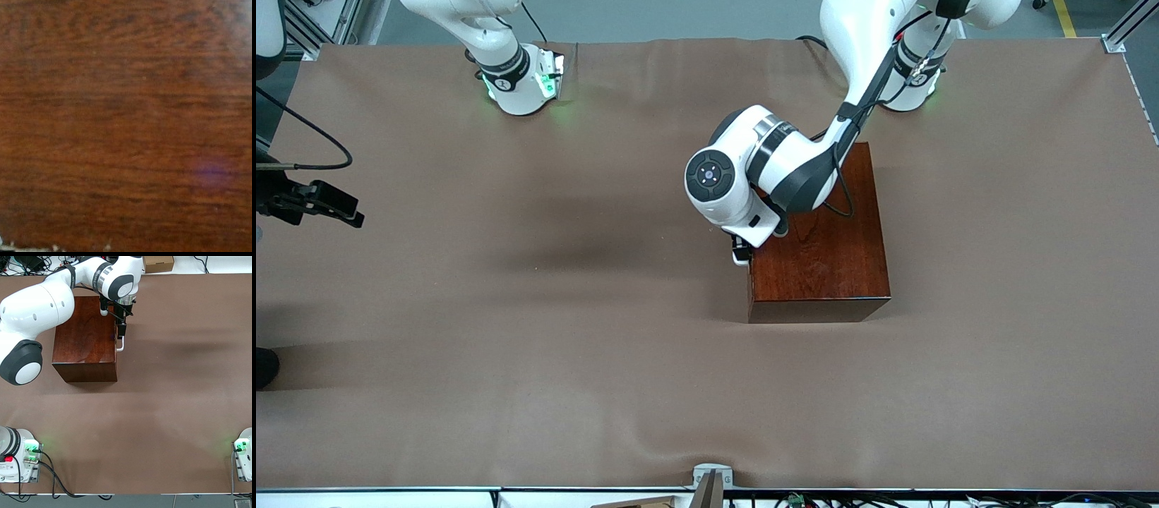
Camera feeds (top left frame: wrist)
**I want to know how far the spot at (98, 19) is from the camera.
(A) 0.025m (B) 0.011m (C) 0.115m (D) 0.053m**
C

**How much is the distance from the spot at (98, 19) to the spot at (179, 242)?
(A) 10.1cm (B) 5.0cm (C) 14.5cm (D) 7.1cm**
D

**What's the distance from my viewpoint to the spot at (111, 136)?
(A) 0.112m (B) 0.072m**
A

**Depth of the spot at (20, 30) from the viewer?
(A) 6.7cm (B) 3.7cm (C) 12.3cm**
C

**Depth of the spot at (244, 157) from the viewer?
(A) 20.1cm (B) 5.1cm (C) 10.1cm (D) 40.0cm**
C

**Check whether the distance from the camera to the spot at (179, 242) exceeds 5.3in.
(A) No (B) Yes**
A

